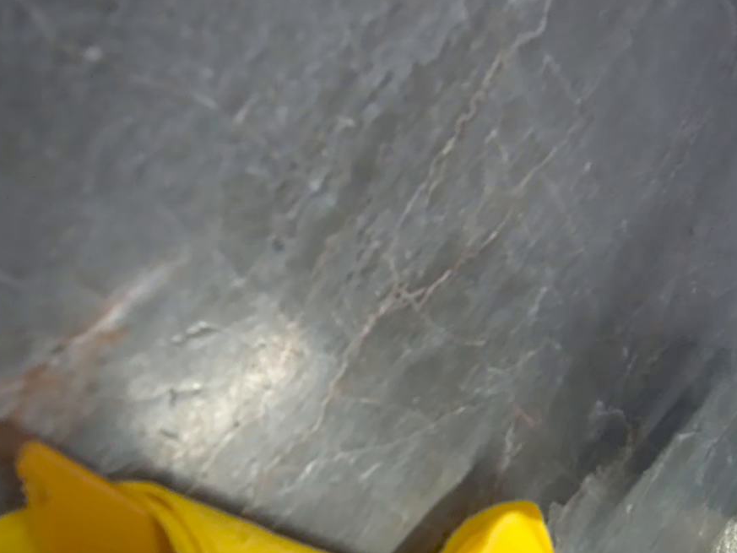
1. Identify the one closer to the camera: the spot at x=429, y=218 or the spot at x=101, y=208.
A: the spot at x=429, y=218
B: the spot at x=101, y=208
B
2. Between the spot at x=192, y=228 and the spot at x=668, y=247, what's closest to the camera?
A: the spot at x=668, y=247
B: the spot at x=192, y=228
B
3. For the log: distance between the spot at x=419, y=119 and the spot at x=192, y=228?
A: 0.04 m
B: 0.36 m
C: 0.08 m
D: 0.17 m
A
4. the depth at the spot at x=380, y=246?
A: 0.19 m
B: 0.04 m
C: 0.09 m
C
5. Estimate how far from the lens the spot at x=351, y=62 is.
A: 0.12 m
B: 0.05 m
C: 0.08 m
C
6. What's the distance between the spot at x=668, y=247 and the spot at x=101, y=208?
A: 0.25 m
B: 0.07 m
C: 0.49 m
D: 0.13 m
D
